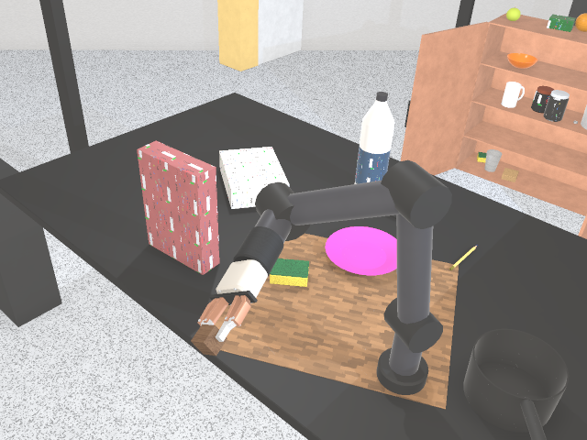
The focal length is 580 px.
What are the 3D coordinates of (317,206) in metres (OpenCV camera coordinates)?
(0.040, -0.022, 0.949)

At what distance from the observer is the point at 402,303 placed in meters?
1.008

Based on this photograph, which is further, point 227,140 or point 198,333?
point 227,140

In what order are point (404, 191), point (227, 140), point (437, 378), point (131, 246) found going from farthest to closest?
point (227, 140) > point (131, 246) > point (437, 378) > point (404, 191)

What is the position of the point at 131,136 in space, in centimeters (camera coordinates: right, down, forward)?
(-54.6, -28.3, 194.4)

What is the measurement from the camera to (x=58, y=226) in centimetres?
151.0

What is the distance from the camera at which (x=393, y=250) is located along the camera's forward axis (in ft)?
4.813

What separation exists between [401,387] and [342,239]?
0.486 m

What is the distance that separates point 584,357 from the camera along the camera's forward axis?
121.8 cm

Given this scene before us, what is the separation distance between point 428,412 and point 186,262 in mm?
651

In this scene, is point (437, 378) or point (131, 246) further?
point (131, 246)

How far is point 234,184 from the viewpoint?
1.595 meters

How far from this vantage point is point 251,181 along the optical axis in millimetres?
1614

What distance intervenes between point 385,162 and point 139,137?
33.38 inches

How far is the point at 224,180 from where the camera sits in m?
1.706

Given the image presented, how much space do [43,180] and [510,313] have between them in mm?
1325

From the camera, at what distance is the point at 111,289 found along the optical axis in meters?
2.220
